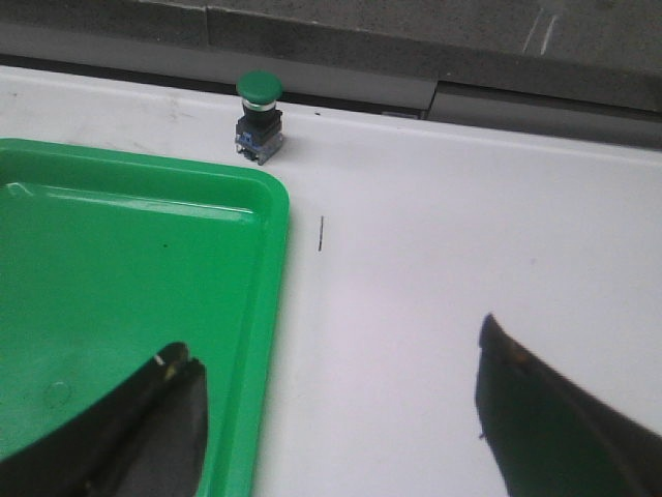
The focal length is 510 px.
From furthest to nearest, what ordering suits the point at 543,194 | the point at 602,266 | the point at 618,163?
the point at 618,163 → the point at 543,194 → the point at 602,266

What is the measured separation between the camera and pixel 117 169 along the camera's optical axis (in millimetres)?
417

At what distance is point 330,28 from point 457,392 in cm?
32.5

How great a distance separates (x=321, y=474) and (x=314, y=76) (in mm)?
366

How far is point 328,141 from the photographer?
1.667 feet

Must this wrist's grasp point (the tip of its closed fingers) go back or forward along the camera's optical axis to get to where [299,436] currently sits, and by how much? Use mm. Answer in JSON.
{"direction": "forward", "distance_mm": 216}

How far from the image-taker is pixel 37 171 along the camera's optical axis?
418mm

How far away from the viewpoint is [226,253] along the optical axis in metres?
0.41

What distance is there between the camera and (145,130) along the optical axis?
19.01 inches

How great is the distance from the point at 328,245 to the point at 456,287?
112 mm

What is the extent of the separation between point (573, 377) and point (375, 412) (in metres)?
0.16

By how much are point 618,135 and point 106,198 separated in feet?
1.72

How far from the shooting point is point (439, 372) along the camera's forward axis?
1.230ft

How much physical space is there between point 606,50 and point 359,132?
24.9 cm

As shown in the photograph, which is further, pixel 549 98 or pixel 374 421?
pixel 549 98

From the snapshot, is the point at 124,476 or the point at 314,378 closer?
the point at 124,476

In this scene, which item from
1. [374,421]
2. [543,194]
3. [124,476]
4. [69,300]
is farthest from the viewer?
[543,194]

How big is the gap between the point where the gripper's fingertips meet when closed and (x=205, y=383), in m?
0.03

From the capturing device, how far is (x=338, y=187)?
473mm

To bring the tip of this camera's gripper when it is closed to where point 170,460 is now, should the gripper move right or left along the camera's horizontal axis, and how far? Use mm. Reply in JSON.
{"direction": "left", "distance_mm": 32}

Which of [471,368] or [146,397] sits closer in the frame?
[146,397]

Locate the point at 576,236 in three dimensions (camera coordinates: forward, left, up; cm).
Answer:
(47.4, -23.0, 0.0)

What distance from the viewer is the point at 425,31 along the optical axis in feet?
1.56

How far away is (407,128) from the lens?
0.53 metres

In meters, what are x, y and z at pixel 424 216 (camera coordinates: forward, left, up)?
(0.465, -0.088, 0.018)

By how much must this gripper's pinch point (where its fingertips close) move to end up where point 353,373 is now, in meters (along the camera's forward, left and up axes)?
(0.248, -0.015, -0.066)

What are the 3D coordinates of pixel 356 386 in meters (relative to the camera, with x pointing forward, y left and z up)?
(0.359, -0.020, -0.106)
